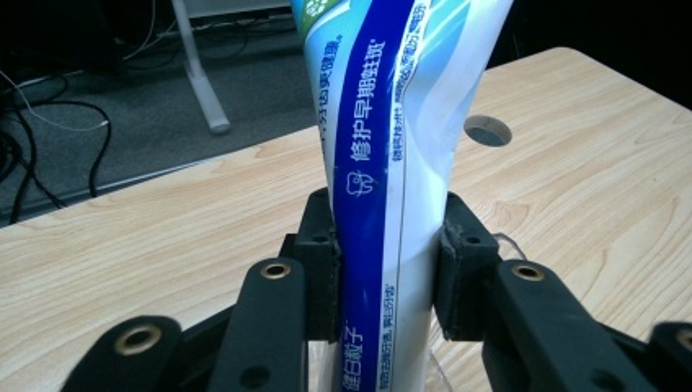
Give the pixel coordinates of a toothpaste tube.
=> 384,164
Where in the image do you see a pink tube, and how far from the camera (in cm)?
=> I can't answer that: there isn't a pink tube in the photo.
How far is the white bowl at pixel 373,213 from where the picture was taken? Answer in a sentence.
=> I can't answer that: there isn't a white bowl in the photo.
